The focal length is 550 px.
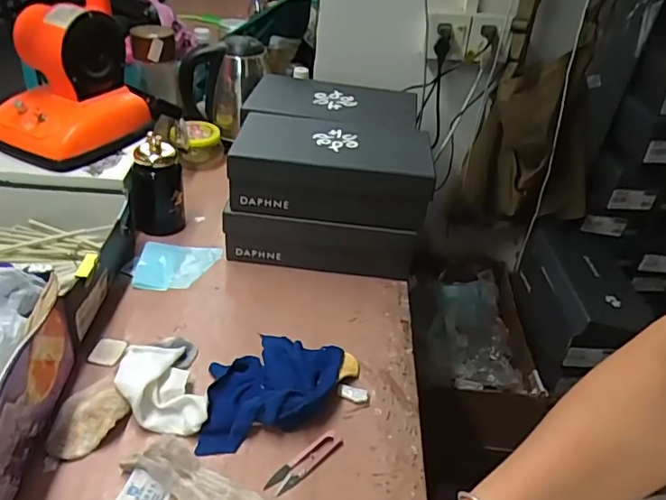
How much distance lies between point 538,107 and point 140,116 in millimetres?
753

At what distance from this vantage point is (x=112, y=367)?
684 mm

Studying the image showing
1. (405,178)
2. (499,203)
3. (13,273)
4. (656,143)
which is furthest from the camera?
(499,203)

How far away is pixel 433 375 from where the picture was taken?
1129 millimetres

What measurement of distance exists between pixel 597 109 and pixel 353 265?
0.689 meters

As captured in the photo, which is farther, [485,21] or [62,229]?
[485,21]

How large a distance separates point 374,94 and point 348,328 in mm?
476

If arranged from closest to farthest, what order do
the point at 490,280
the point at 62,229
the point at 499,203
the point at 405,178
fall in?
the point at 405,178 < the point at 62,229 < the point at 499,203 < the point at 490,280

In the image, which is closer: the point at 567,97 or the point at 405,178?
the point at 405,178

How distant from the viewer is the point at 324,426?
65.0 centimetres

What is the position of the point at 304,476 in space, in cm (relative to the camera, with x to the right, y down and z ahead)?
(-3.1, 24.8, 59.8)

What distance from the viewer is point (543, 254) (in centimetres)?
126.9

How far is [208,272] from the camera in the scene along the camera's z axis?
840 millimetres

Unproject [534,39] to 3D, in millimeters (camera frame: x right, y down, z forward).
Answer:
(404, -422, 1096)

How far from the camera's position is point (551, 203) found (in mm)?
1235

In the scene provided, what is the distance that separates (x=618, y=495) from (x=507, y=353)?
89.9cm

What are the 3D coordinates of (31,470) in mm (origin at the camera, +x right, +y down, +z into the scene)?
(-312, 228, 566)

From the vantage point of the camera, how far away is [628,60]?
3.741 feet

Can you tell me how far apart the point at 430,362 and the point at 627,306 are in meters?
0.615

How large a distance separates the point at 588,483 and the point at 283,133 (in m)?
0.622

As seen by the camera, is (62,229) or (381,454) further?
(62,229)

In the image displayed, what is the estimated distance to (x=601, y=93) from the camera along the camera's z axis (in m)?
1.153

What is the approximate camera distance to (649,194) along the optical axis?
118.7 cm
